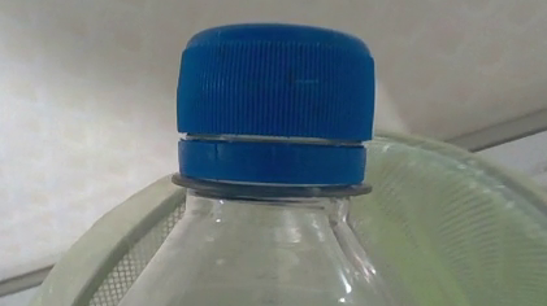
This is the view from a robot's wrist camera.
Q1. To pick up the blue cap at (267, 88), how wide is it across in m? Roughly is fine.
A1. 0.03

